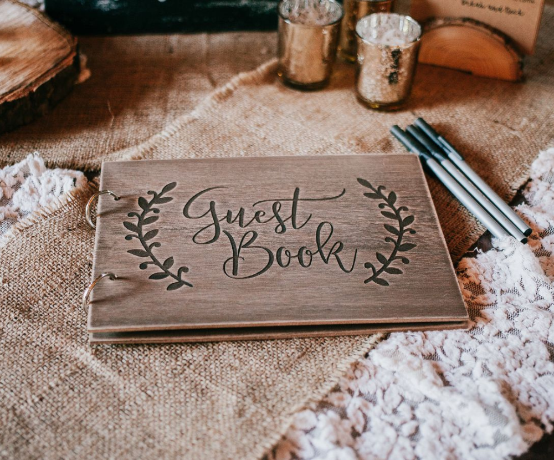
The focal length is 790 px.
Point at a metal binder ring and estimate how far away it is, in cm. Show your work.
Location: (92, 287)
Edges: (82, 304), (108, 271)
Size in pixels = sqrt((108 - 82)^2 + (304 - 271)^2) = 42 px
Physical size ≈ 3.0 cm
Depth = focal length * physical size / size in pixels = 790 * 3.0 / 42 = 56.4 cm
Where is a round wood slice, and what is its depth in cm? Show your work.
Location: (471, 49)
Edges: (423, 34), (522, 64)
Size in pixels = sqrt((522 - 423)^2 + (64 - 34)^2) = 103 px
Physical size ≈ 9.9 cm
Depth = focal length * physical size / size in pixels = 790 * 9.9 / 103 = 75.9 cm
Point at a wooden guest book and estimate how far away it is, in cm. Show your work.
Location: (268, 249)
Edges: (96, 251), (445, 249)
Size in pixels = sqrt((445 - 96)^2 + (251 - 249)^2) = 349 px
Physical size ≈ 25.9 cm
Depth = focal length * physical size / size in pixels = 790 * 25.9 / 349 = 58.6 cm
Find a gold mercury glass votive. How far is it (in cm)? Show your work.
Location: (386, 59)
Edges: (381, 109), (390, 13)
Size in pixels = sqrt((390 - 381)^2 + (109 - 13)^2) = 96 px
Physical size ≈ 8.6 cm
Depth = focal length * physical size / size in pixels = 790 * 8.6 / 96 = 70.8 cm
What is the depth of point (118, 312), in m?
0.553
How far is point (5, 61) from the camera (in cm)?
69.6
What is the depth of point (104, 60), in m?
0.788
